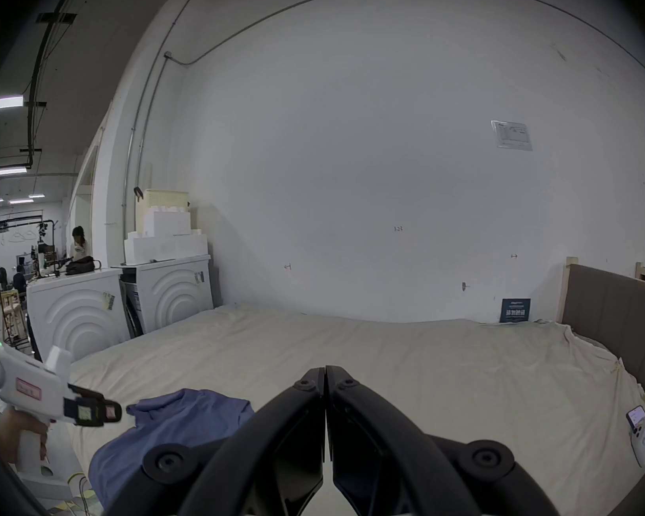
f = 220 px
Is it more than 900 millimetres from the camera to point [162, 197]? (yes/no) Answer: yes
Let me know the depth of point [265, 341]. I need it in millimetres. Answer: about 862 millimetres
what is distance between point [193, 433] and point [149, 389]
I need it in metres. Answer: about 0.260 metres
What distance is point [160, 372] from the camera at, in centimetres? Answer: about 56.4 centimetres
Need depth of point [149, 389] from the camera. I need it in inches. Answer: about 18.3 inches
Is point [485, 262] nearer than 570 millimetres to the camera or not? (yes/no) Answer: no
